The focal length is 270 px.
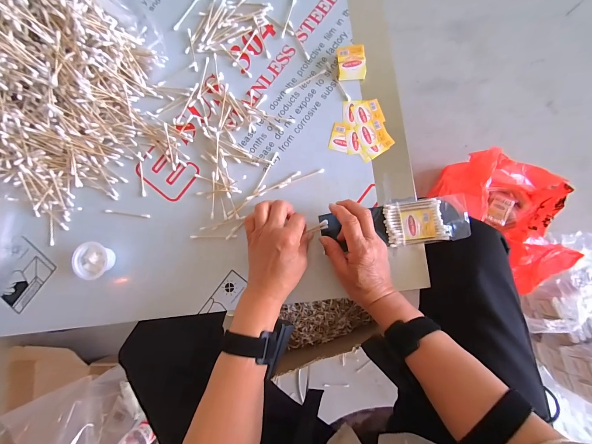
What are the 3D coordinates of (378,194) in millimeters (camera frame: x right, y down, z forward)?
(125, -42, 408)

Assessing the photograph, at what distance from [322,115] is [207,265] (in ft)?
0.955

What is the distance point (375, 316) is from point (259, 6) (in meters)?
0.507

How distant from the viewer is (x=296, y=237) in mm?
351

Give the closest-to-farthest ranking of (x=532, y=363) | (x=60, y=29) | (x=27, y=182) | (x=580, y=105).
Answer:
(x=532, y=363), (x=60, y=29), (x=27, y=182), (x=580, y=105)

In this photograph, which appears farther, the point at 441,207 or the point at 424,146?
the point at 424,146

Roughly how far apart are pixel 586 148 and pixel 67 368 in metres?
1.814

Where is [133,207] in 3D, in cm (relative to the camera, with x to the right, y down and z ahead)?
(-25.5, -2.3, 44.3)

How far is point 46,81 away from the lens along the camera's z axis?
396 millimetres

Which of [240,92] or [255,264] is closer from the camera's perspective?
[255,264]

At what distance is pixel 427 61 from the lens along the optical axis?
838 millimetres

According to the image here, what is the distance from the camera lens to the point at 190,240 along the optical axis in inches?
16.80

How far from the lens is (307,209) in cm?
41.6

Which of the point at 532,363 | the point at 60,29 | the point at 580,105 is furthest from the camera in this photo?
the point at 580,105

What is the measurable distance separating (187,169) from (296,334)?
570mm

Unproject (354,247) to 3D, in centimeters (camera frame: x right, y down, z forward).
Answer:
(7.5, 3.2, 34.2)

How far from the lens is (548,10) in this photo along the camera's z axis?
0.830 m

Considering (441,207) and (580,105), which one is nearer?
(441,207)

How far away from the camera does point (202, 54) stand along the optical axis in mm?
449

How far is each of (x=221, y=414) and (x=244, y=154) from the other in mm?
333

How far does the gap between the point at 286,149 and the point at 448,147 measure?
2.166ft

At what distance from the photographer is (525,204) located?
2.379ft

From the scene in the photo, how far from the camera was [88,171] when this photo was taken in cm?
44.8
